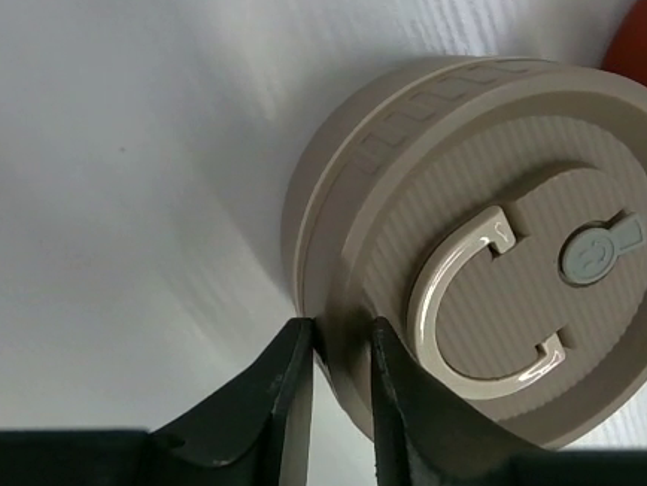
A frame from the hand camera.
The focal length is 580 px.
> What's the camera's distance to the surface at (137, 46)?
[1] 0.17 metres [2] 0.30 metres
[1]
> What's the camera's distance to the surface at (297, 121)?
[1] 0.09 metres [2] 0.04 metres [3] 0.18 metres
[3]
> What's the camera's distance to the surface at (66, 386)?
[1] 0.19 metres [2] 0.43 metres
[1]
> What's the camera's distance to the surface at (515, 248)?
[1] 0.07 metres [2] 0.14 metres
[2]
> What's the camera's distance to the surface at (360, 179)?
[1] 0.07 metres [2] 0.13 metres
[2]
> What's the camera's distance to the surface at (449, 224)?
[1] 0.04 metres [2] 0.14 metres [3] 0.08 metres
[2]
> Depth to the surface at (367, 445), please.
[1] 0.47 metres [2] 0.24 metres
[2]
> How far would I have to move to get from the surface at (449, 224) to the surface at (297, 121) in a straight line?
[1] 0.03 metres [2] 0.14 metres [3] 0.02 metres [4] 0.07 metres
[4]
